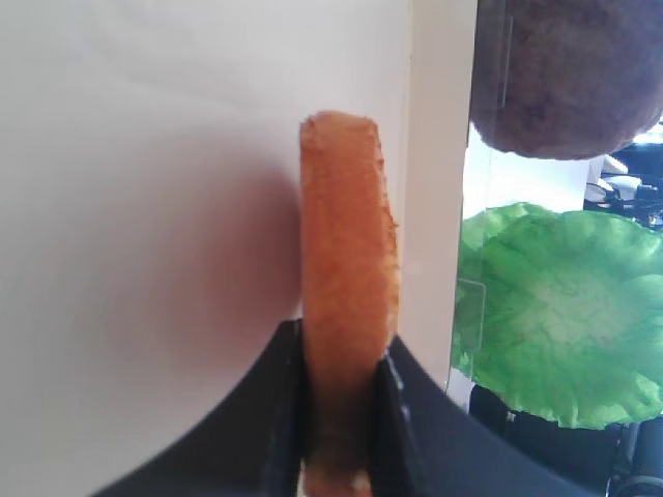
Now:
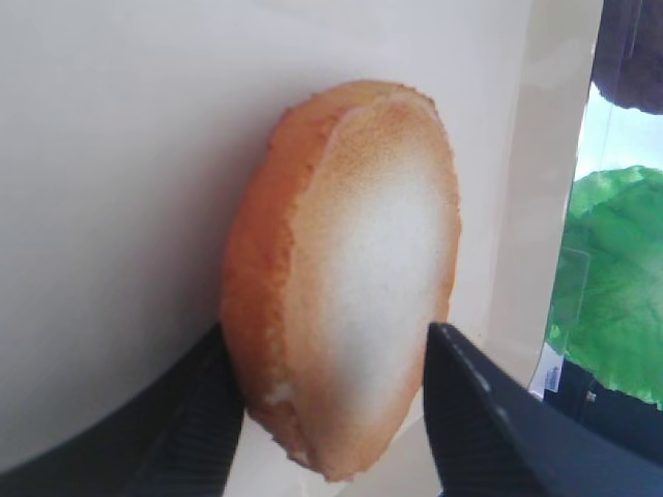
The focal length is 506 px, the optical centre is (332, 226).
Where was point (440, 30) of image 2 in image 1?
[323, 89]
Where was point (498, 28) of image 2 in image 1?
[381, 85]
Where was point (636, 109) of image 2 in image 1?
[513, 153]
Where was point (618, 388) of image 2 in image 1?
[523, 409]
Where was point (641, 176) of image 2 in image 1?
[526, 211]
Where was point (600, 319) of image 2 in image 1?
[502, 344]
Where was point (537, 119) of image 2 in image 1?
[425, 164]
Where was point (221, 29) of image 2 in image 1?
[92, 100]
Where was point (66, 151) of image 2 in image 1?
out of view
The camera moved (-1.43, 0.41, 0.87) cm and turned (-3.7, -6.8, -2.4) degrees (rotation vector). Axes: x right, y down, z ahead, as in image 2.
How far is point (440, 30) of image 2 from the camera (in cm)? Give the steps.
Match in image 1: (323, 89)
Lens distortion: small
Without the rotation = (323, 89) rotated by (3.7, 6.8, 2.4) degrees = (390, 53)
Disparity in x = 390 − 440 = -50 px
Pixels from centre = 390 − 332 = 58 px
Depth = (focal length × move right − pixels from centre × move ahead) / disparity = (506 × (-1.43) − 58 × 0.87) / (-50) = (-723.58 − 50.46) / (-50) = -774.04 / (-50) = 15.5 cm
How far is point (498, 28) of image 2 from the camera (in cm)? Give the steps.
Match in image 1: (381, 85)
Lens distortion: small
Without the rotation = (381, 85) rotated by (3.7, 6.8, 2.4) degrees = (451, 49)
Disparity in x = 451 − 498 = -47 px
Pixels from centre = 451 − 332 = 119 px
Depth = (focal length × move right − pixels from centre × move ahead) / disparity = (506 × (-1.43) − 119 × 0.87) / (-47) = (-723.58 − 103.53) / (-47) = -827.11 / (-47) = 17.6 cm
